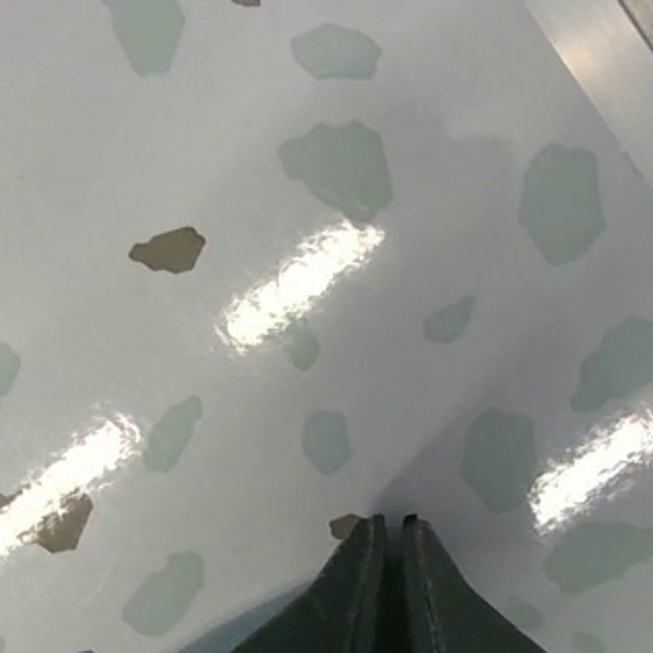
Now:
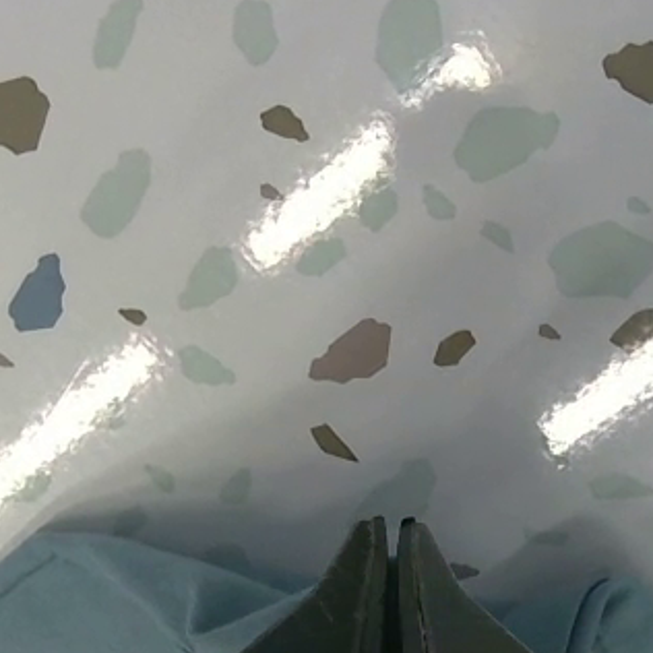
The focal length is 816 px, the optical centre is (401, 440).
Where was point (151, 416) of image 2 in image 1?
out of view
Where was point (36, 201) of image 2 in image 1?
[72, 599]
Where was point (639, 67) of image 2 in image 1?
out of view
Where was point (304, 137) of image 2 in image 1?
hidden
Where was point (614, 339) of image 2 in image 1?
out of view
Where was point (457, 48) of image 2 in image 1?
[552, 463]
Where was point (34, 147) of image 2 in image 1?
[72, 546]
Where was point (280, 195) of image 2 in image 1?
hidden
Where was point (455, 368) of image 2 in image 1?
out of view
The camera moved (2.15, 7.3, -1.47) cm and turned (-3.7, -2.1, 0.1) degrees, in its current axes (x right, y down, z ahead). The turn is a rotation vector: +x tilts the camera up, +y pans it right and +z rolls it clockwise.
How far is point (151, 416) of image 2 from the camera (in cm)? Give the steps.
Same point in image 1: out of view, so can't triangulate
Depth ~ 19.2 cm
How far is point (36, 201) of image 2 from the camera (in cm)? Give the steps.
Same point in image 1: (72, 599)
Lens distortion: small
With the camera's turn undone = (72, 599) rotated by (3.7, 2.1, -0.1) degrees = (110, 544)
Shift in y = 544 - 201 = 343 px
Pixels from centre = 544 - 440 = 104 px
Depth = (focal length * move down - pixels from centre * move ahead) / shift = (816 * 7.3 - 104 * (-1.47)) / 343 = (5956.8 - (-152.88)) / 343 = 6109.68 / 343 = 17.8 cm
